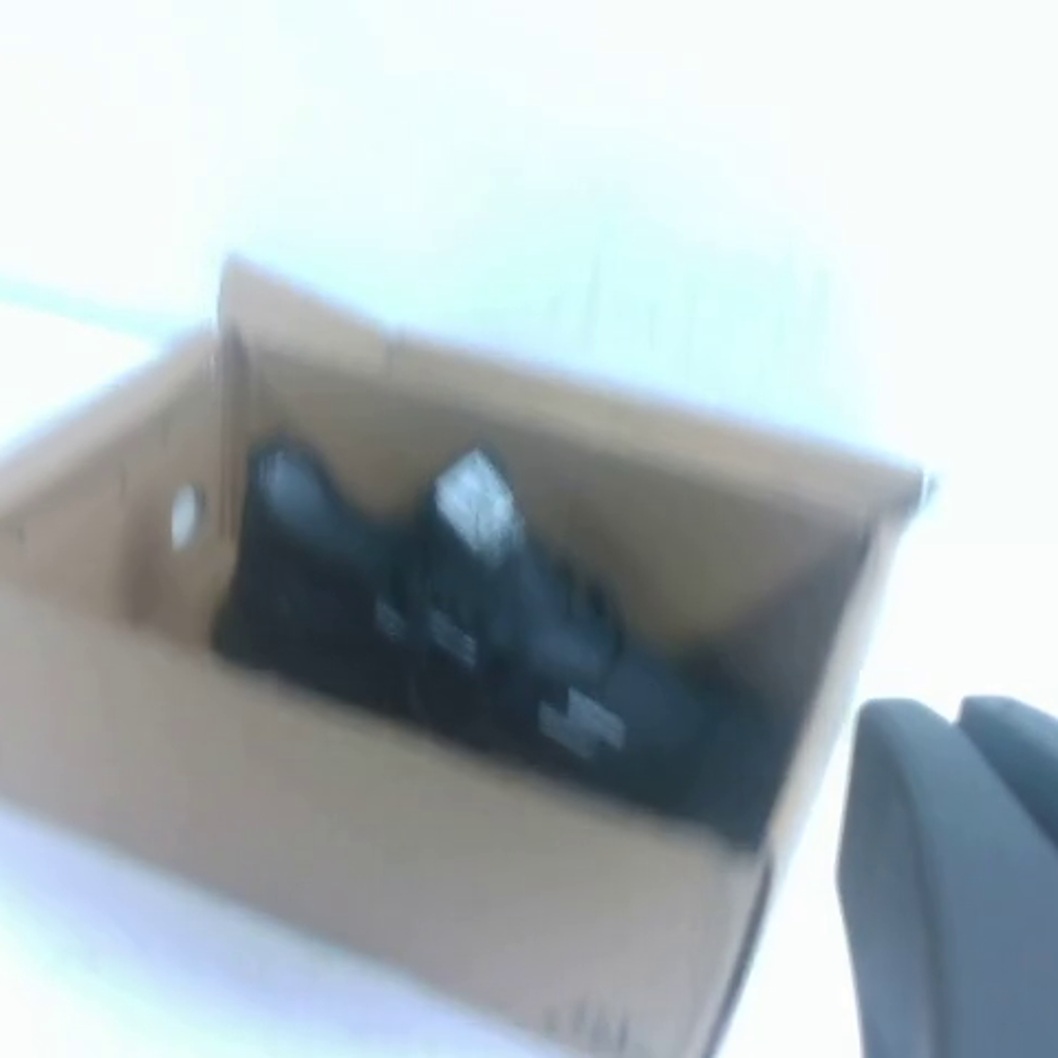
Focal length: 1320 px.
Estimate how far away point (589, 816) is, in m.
0.360
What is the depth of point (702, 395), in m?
0.742
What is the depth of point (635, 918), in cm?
37.5
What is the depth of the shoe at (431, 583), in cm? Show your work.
Physical size ≈ 17.7 cm
Opposite edges: (244, 514), (678, 674)
Size in the image = sqrt((678 - 244)^2 + (674 - 514)^2) = 463 px
Distance from the camera = focal length * physical size / size in the image = 1320 * 17.7 / 463 = 50.5 cm
